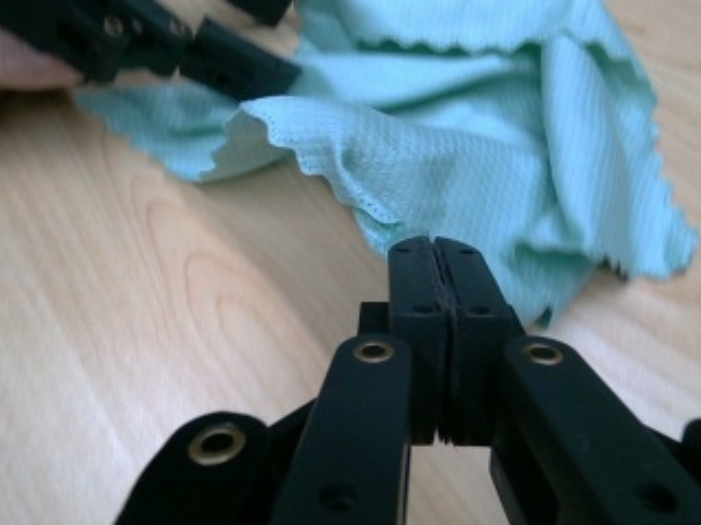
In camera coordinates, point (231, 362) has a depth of 6.1 inches.
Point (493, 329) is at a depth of 2.9 inches.
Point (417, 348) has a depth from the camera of 2.9 inches.
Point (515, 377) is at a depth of 2.6 inches.
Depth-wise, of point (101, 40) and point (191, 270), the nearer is point (101, 40).
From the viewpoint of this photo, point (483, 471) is 5.2 inches away.
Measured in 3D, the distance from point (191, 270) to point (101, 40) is 3.0 inches.
